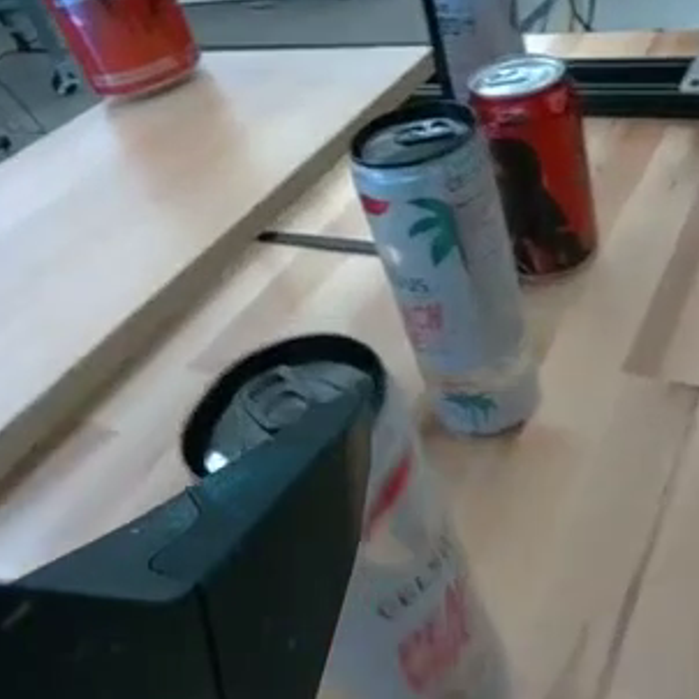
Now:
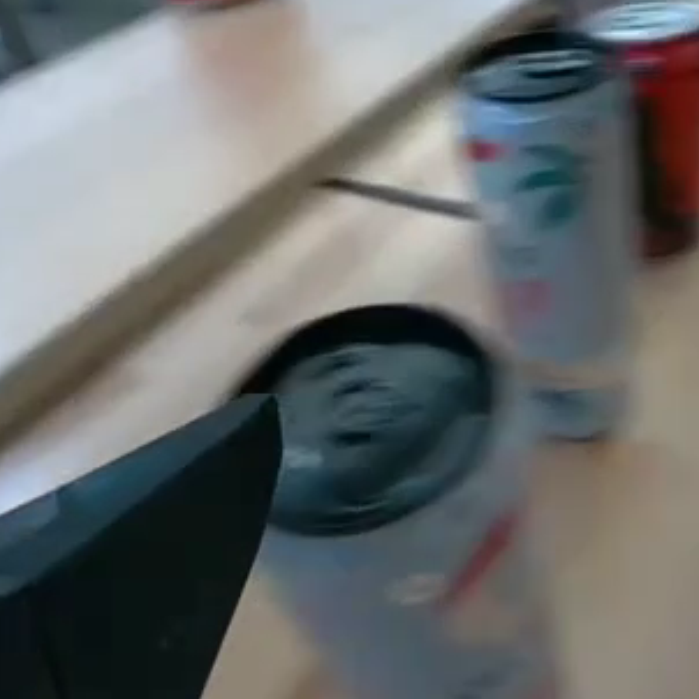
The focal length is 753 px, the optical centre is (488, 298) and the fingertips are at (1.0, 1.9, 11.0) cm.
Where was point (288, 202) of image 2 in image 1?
[231, 258]
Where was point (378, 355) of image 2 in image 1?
[300, 375]
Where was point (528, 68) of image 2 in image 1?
[403, 138]
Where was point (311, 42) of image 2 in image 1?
[233, 119]
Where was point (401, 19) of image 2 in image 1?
[309, 91]
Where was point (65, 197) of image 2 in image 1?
[37, 283]
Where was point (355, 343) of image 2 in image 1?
[282, 369]
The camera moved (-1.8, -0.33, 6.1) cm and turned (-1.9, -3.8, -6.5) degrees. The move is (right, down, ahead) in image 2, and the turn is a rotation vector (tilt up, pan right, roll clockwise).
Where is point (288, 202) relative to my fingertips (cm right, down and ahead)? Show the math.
Same point in image 1: (231, 258)
Lens distortion: small
With the camera's turn undone = (231, 258) rotated by (1.9, 3.8, 6.5) degrees = (292, 208)
Parallax in y = 208 − 202 = 6 px, too small to triangulate
Estimated depth ≈ 23.6 cm
Right of the camera = (x − centre x) × depth ÷ focal length = (288 − 488) × 23.6 ÷ 753 = -6.3 cm
Down from the camera = (y − centre y) × depth ÷ focal length = (202 − 298) × 23.6 ÷ 753 = -3.0 cm
Offset = (right, down, depth) − fingertips = (-6.3, -3.0, 23.6) − (1.0, 1.9, 11.0) = (-7.3, -4.9, 12.6) cm
If I closed now, would that point be between the fingertips? no
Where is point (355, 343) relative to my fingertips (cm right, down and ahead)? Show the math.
Same point in image 1: (282, 369)
Lens distortion: small
With the camera's turn undone = (282, 369) rotated by (1.9, 3.8, 6.5) degrees = (330, 322)
Parallax in x = 330 − 355 = -25 px
Pixels from centre = 330 − 488 = -158 px
Depth = (focal length × move right − pixels from centre × move ahead) ÷ parallax = (753 × (-1.8) − (-158) × 6.1) ÷ (-25) = (-1355.4 − (-963.8)) ÷ (-25) = -391.6 ÷ (-25) = 15.7 cm
Right of the camera = (x − centre x) × depth ÷ focal length = (355 − 488) × 15.7 ÷ 753 = -2.8 cm
Down from the camera = (y − centre y) × depth ÷ focal length = (343 − 298) × 15.7 ÷ 753 = 0.9 cm
Offset = (right, down, depth) − fingertips = (-2.8, 0.9, 15.7) − (1.0, 1.9, 11.0) = (-3.8, -1.0, 4.7) cm
If I closed now, would that point be between the fingertips? no
